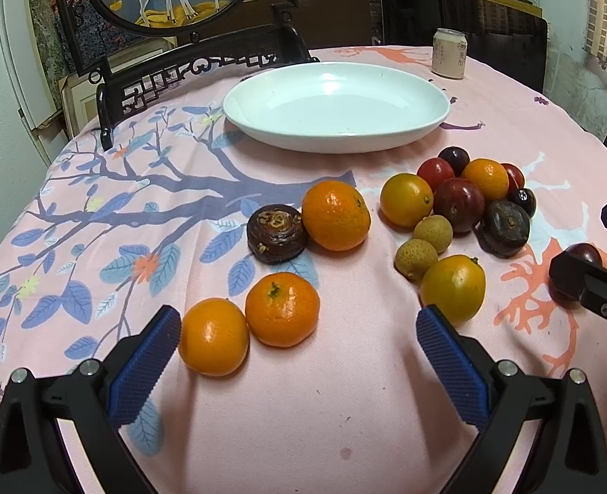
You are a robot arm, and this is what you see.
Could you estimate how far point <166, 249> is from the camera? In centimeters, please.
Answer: 19.5 cm
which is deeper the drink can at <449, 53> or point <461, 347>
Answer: the drink can at <449, 53>
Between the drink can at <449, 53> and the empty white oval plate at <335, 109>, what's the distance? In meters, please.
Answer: 0.282 m
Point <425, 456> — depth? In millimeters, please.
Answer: 100 mm
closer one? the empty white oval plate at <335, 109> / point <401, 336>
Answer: point <401, 336>
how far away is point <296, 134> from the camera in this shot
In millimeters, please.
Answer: 210 mm
